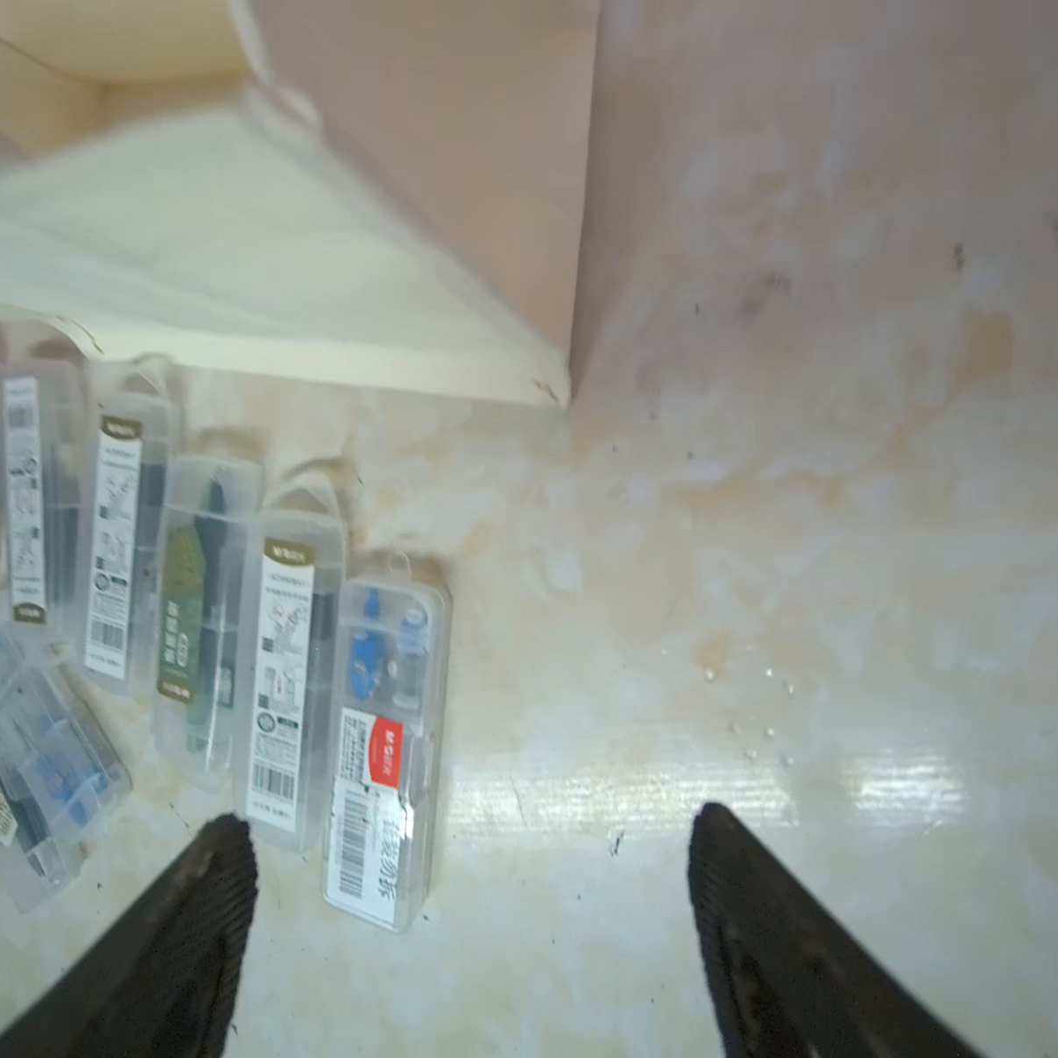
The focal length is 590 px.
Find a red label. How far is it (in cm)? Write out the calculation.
Position in the image: (389, 733)
Edges: (382, 785), (387, 720)
Apparent size = sqrt((387 - 382)**2 + (785 - 720)**2) = 65 px
Physical size ~ 2.4 cm
Distance = focal length * physical size / apparent size = 590 * 2.4 / 65 = 21.8 cm
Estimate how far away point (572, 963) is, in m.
0.221
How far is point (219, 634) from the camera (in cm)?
25.3
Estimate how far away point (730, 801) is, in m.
0.197
